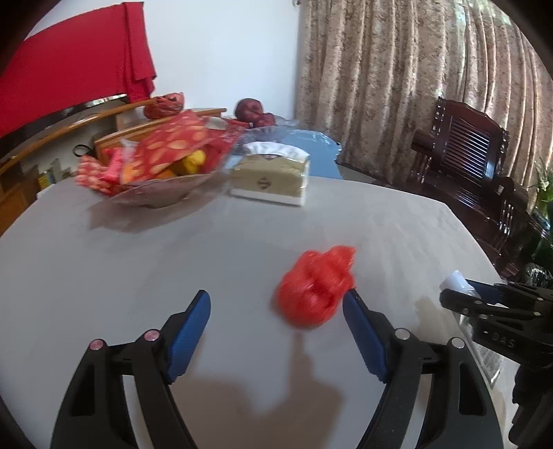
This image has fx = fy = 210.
**Can I get the width of the tissue box?**
7.3 cm.

**From the camera, how far is the tissue box?**
30.5 cm.

